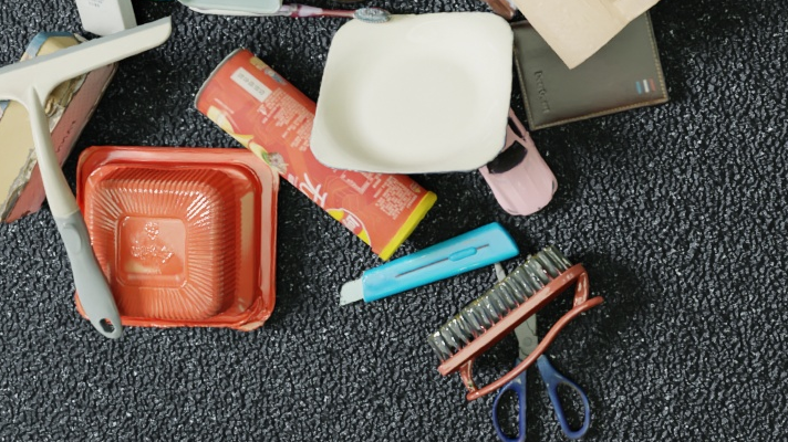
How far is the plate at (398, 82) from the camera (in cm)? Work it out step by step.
Edges: (318, 93), (511, 93)
Physical size across the line of sight ~ 16.2 cm
Size in pixels = 511 - 318 = 193 px
Focal length ~ 1020 px
Distance = focal length * physical size / size in pixels = 1020 * 16.2 / 193 = 85.6 cm
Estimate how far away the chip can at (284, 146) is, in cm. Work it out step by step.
Edges: (211, 72), (412, 231)
Physical size across the line of sight ~ 22.1 cm
Size in pixels = sqrt((412 - 211)**2 + (231 - 72)**2) = 256 px
Distance = focal length * physical size / size in pixels = 1020 * 22.1 / 256 = 88.1 cm
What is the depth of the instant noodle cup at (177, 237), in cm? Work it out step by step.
Edges: (80, 209), (277, 209)
Physical size across the line of sight ~ 17.2 cm
Size in pixels = 277 - 80 = 197 px
Distance = focal length * physical size / size in pixels = 1020 * 17.2 / 197 = 89.1 cm
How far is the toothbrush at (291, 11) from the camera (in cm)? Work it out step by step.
Edges: (191, 8), (389, 18)
Physical size across the line of sight ~ 17.4 cm
Size in pixels = sqrt((389 - 191)**2 + (18 - 8)**2) = 198 px
Distance = focal length * physical size / size in pixels = 1020 * 17.4 / 198 = 89.6 cm
